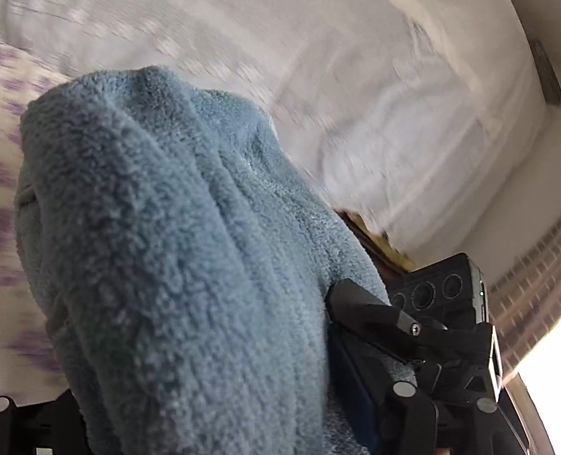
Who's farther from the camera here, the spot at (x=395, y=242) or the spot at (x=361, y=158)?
The spot at (x=395, y=242).
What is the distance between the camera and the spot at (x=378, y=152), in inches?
29.5in.
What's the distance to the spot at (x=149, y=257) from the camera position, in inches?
2.2in.
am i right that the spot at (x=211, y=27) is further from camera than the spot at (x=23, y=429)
Yes.
